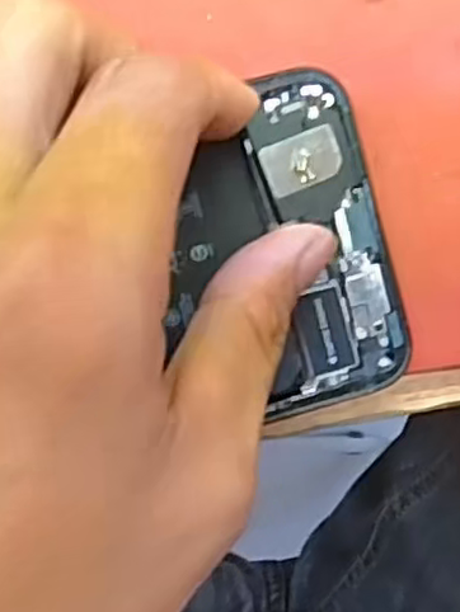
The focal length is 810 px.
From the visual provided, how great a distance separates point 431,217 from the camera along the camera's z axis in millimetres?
191

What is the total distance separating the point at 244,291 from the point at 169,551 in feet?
0.167

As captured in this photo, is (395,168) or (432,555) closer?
(395,168)

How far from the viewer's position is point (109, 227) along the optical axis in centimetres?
11.0

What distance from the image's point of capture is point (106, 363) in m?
0.106

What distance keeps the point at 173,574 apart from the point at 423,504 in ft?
0.908

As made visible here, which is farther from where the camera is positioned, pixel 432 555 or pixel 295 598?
pixel 295 598

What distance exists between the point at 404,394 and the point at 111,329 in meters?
0.117

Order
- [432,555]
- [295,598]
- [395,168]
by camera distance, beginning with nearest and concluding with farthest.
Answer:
[395,168] → [432,555] → [295,598]

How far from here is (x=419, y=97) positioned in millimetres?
187

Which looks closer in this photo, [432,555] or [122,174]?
[122,174]

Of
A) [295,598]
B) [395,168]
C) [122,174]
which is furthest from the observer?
[295,598]

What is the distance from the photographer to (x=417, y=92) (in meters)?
0.186

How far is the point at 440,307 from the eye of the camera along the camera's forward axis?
0.636 feet

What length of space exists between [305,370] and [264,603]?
285 millimetres

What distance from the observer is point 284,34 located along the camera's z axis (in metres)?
0.184

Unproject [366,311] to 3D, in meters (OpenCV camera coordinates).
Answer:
(0.032, 0.001, 0.188)

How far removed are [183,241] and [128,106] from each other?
0.062 metres

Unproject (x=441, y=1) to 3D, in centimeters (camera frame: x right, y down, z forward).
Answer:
(5.0, -7.2, 18.4)

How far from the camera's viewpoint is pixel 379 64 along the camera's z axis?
0.185 meters

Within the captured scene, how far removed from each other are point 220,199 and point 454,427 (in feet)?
0.798

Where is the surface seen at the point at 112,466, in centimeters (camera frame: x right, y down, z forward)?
(-1.6, 2.2, 11.4)

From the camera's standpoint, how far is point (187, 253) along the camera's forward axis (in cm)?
18.4
